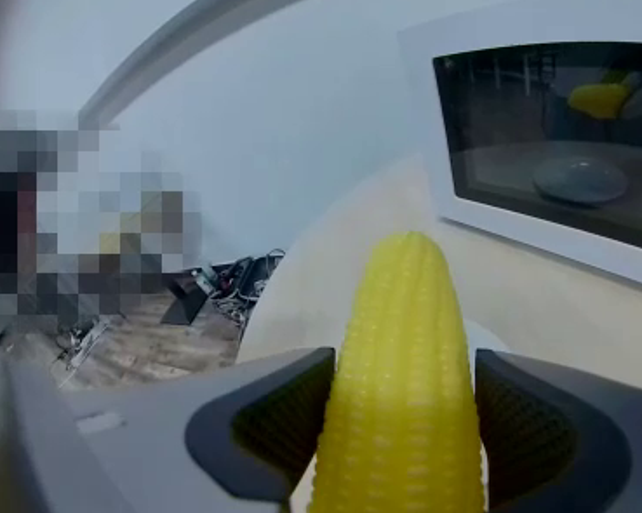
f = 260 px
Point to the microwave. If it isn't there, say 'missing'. [635, 136]
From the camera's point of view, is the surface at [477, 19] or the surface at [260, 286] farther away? the surface at [260, 286]
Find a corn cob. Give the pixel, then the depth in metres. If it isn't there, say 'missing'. [397, 433], 0.066m
